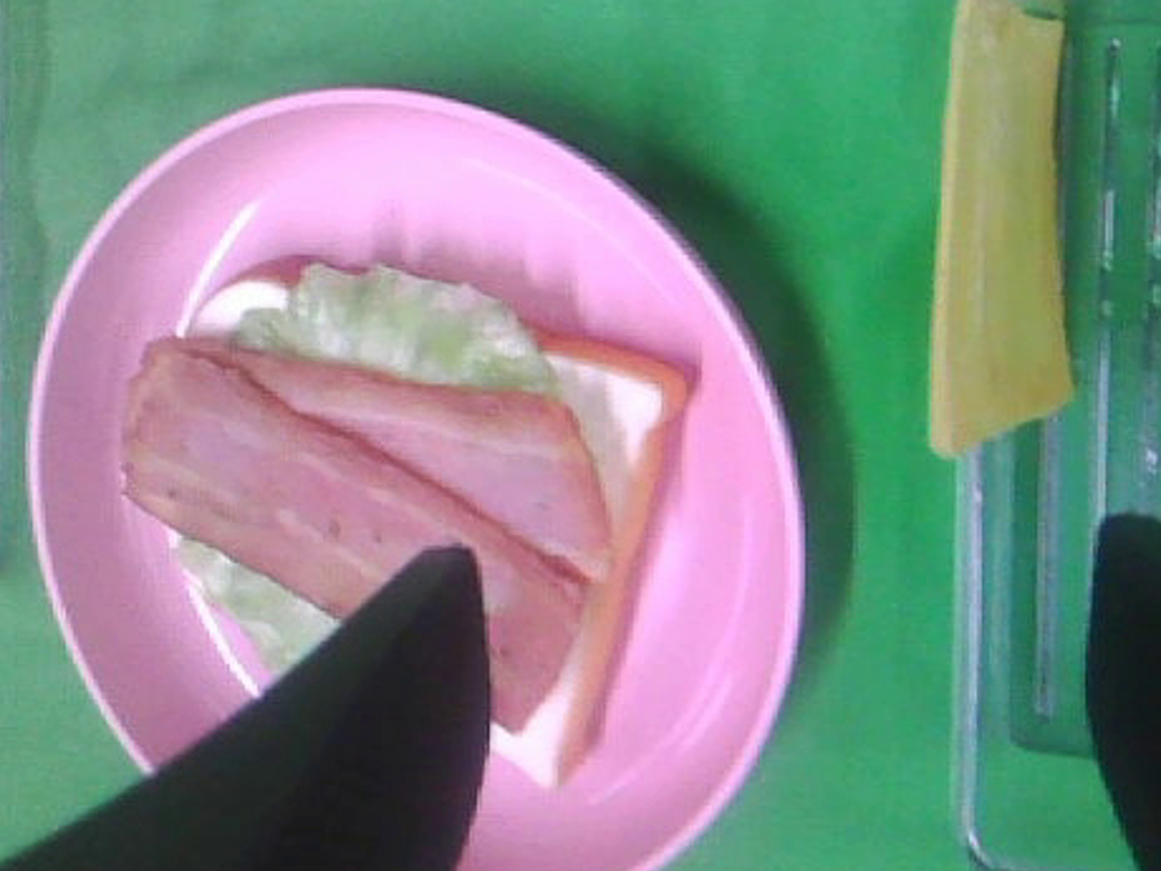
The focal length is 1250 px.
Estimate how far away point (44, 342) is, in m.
0.33
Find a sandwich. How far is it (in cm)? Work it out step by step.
Pixel: (341, 422)
Opposite edges: (130, 391), (634, 584)
Size in pixels = √((634 - 130)² + (584 - 391)²) = 540 px
Real size ≈ 14.0 cm
Depth = focal length · real size / size in pixels = 1250 · 14.0 / 540 = 32.4 cm
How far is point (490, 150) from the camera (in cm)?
31.4
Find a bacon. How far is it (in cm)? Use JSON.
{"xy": [235, 468], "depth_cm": 32.0}
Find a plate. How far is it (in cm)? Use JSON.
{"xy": [430, 188], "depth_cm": 32.6}
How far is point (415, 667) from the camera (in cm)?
9.8
